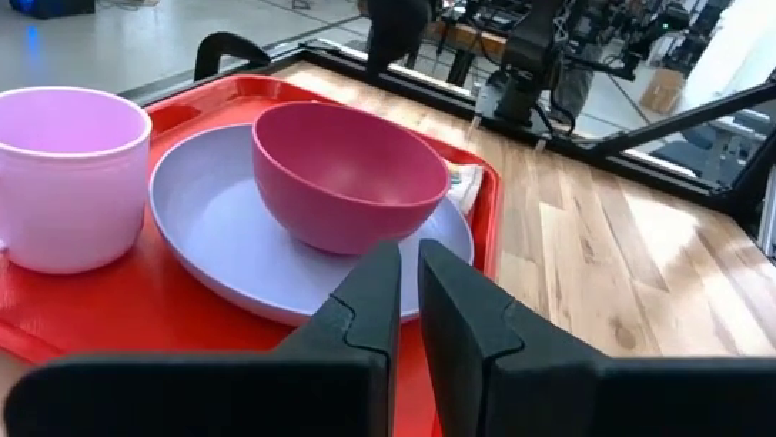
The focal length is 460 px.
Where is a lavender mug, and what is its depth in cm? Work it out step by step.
Pixel: (62, 136)
Endpoints: (23, 265), (36, 87)
Apparent size = sqrt((36 - 23)**2 + (265 - 87)**2) = 178 px
Actual size ~ 10.7 cm
Distance = focal length * actual size / apparent size = 460 * 10.7 / 178 = 27.7 cm
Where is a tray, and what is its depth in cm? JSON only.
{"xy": [129, 307], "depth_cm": 27.7}
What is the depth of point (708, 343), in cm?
41.2
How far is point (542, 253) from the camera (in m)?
0.468
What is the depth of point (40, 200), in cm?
24.1
